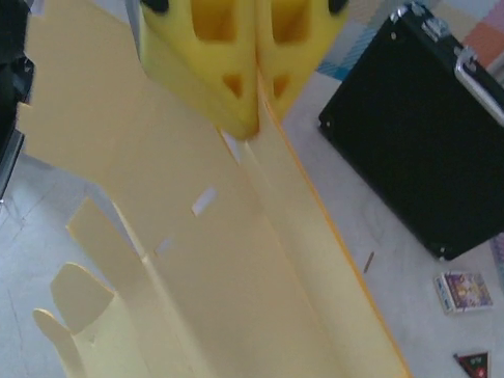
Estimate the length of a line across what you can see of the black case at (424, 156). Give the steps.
Real size ≈ 21.0 cm
Opposite edges: (381, 196), (501, 86)
Size in pixels = √((501 - 381)² + (196 - 86)²) = 163 px
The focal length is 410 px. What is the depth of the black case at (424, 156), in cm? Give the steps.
Distance = focal length · real size / size in pixels = 410 · 21.0 / 163 = 52.8 cm
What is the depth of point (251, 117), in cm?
10.8
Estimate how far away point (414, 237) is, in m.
0.63
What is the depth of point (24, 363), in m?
0.35
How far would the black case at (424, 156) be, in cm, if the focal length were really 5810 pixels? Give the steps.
Distance = focal length · real size / size in pixels = 5810 · 21.0 / 163 = 748.5 cm
